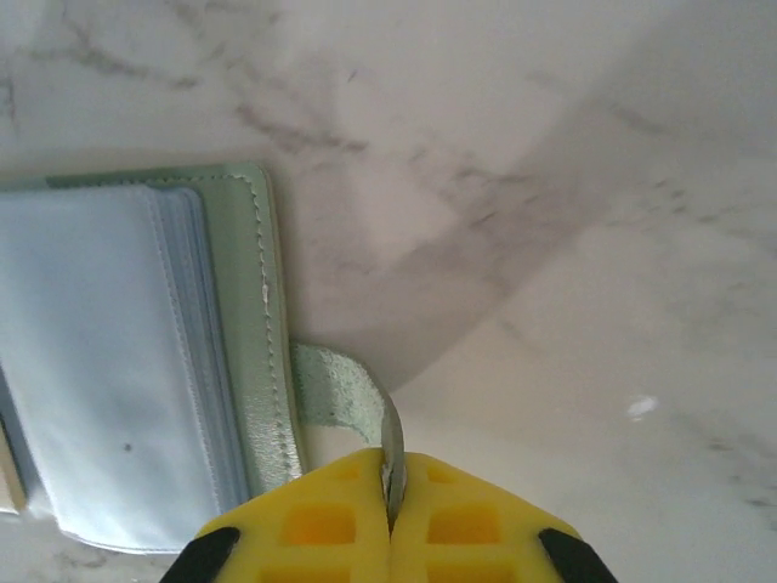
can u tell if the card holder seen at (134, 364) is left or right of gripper Left
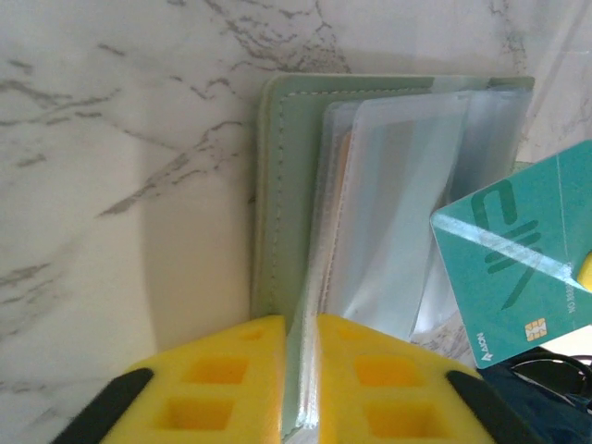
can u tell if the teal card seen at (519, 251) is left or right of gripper Right
